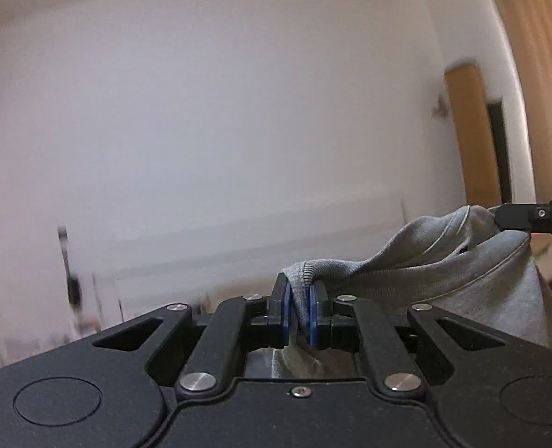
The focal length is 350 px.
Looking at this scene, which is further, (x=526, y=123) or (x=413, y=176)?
(x=413, y=176)

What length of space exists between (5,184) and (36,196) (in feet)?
0.893

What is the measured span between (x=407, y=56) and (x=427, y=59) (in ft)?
0.551

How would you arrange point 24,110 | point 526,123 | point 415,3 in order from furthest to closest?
point 415,3, point 24,110, point 526,123

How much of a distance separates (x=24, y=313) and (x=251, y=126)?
187.9cm

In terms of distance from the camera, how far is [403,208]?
2.057 metres

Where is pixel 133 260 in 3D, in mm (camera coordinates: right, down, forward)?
(-793, 211, 1820)

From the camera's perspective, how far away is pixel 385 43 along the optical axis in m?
1.990

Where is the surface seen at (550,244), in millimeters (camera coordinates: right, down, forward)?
(1407, 139, 1391)

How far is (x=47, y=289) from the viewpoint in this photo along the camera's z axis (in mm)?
1787

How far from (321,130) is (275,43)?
0.601 meters

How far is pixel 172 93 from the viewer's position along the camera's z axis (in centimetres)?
181.2

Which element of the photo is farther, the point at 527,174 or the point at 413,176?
the point at 413,176

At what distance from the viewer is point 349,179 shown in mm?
1988

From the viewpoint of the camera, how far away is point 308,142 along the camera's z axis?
194.1cm

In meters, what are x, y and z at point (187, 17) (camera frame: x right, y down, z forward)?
(-0.555, -1.226, 1.785)

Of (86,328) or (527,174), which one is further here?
(86,328)

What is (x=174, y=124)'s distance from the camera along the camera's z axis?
5.993 ft

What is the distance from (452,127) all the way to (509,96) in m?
0.578

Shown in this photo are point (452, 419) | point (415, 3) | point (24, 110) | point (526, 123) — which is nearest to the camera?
point (452, 419)

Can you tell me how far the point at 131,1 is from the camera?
1714mm

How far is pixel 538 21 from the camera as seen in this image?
3.672 ft

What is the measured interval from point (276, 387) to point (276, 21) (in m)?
2.205
